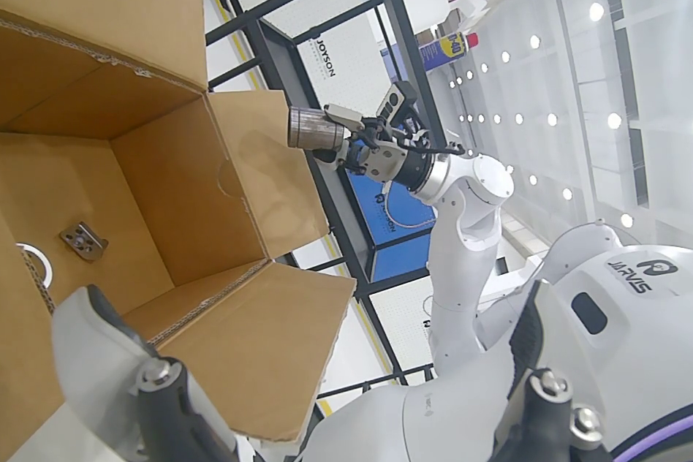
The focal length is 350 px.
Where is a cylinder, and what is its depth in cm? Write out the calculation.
Position in the image: (309, 126)
Endpoints: (289, 127), (344, 133)
Apparent size = sqrt((344 - 289)**2 + (133 - 127)**2) = 55 px
True size ~ 7.2 cm
Depth = focal length * true size / apparent size = 350 * 7.2 / 55 = 45.8 cm
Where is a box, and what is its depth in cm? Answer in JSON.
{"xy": [69, 104], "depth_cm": 33.7}
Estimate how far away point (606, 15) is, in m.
4.027
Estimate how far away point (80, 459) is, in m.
0.320
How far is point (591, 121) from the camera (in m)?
4.789
